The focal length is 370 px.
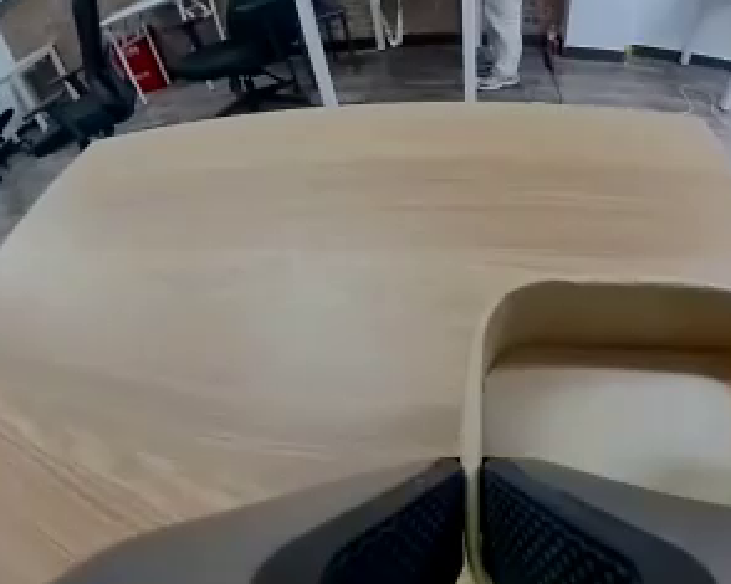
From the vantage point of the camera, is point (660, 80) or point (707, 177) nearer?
point (707, 177)

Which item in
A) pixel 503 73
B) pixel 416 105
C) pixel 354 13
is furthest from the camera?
pixel 354 13

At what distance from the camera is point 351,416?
17.7 centimetres

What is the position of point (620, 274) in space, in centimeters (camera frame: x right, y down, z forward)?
(14.4, -0.9, 18.1)

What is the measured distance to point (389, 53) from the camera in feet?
7.769

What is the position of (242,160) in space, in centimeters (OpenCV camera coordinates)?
(-11.6, -11.8, 34.2)

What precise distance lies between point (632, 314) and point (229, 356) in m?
0.202

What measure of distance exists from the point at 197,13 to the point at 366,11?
117.5 cm

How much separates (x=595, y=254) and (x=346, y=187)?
7.23 inches

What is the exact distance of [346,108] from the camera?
0.367 m

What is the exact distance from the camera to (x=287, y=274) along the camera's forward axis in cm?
24.1

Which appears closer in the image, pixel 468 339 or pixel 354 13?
pixel 468 339

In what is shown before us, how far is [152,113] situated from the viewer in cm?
254.0

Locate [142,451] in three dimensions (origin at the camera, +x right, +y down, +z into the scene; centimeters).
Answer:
(-12.2, 8.4, 19.2)

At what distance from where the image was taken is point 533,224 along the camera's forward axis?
0.218 metres

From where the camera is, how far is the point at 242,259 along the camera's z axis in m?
0.259

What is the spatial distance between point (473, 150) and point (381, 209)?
0.096 m

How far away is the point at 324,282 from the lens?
9.06 inches

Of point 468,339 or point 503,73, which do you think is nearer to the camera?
point 468,339

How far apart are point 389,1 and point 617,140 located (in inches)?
100.96

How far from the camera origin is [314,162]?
1.025 ft

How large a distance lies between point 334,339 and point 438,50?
8.811 ft

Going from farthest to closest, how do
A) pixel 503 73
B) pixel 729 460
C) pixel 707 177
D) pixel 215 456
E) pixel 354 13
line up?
pixel 354 13
pixel 503 73
pixel 707 177
pixel 215 456
pixel 729 460
